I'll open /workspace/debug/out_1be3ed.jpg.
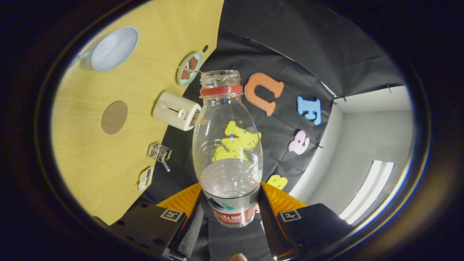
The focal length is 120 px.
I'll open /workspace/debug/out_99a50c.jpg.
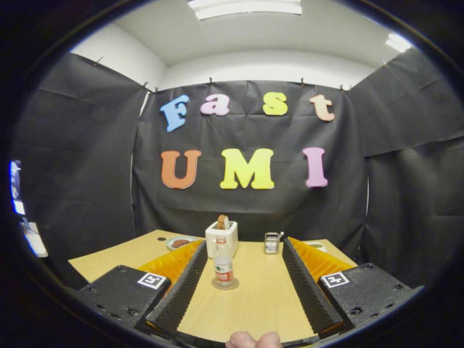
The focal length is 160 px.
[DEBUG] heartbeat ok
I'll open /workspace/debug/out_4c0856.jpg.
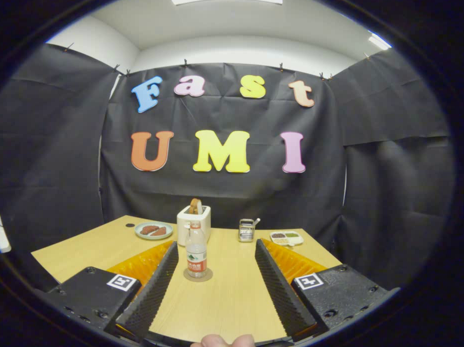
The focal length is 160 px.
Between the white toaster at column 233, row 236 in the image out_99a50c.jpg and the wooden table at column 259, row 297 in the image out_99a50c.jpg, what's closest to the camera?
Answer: the wooden table
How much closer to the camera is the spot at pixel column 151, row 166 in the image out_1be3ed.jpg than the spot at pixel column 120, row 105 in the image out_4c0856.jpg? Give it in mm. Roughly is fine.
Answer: 476 mm
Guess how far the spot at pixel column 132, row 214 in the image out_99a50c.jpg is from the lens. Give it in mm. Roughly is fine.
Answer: 1152 mm
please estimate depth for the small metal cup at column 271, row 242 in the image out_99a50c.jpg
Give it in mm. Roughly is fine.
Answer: 713 mm
